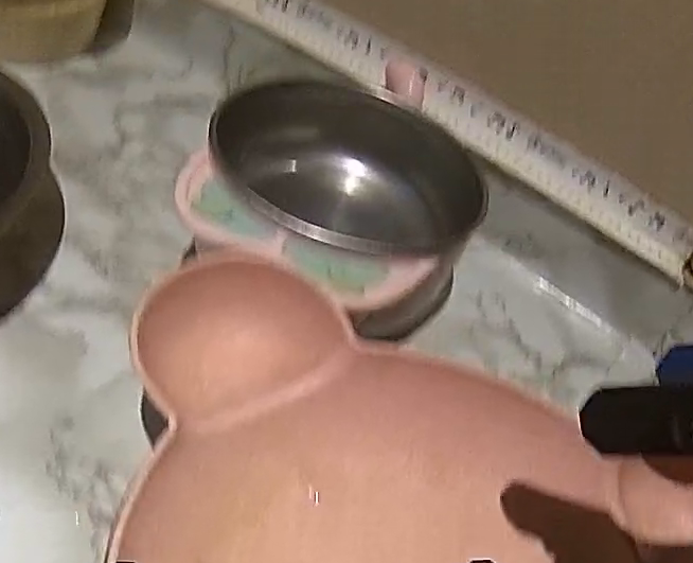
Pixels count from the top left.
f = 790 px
> I need to know: is the pink bear-shaped plate at (314, 529) over 0.1 m from the camera?
Yes
> What depth would a depth sensor at the camera report for the spot at (196, 171)?
0.312 m
> Which one is deeper in the image, the spot at (504, 365) or the spot at (398, 253)?
The spot at (504, 365)
> How far is the pink bear-shaped plate at (314, 529) away from the spot at (539, 221)?
0.231 m
> How far does the spot at (311, 365) lie from the point of view of this shot?
0.269 m
> Can you tell me whether the spot at (251, 367) or the spot at (229, 129) is closer to the camera?
The spot at (251, 367)
> How distant is the spot at (504, 365) from the spot at (398, 253)?
0.111 m
